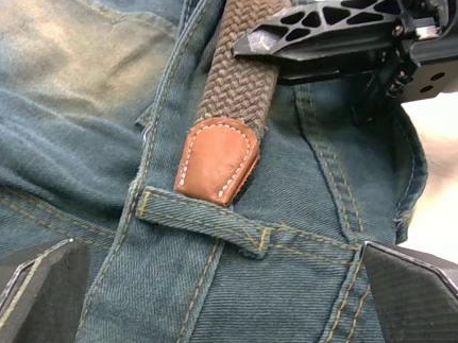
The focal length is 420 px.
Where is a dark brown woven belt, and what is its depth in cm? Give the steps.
Pixel: (220, 155)
Endpoints: (206, 84), (269, 103)
Apparent span = √((269 - 206)² + (103 - 84)²) = 66 px
Real span ≈ 2.8 cm
Depth = focal length · real span / apparent span = 420 · 2.8 / 66 = 17.8 cm
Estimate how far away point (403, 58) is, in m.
0.175
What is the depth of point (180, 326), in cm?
15.5
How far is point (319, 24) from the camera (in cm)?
18.1
